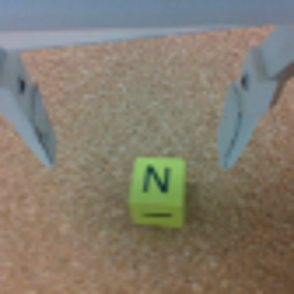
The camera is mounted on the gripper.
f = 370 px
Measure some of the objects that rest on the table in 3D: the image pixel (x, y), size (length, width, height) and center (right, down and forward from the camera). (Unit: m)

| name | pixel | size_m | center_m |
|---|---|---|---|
| yellow-green letter cube | [159, 183] | [0.037, 0.036, 0.034] | [0.009, 0.032, 0.255] |

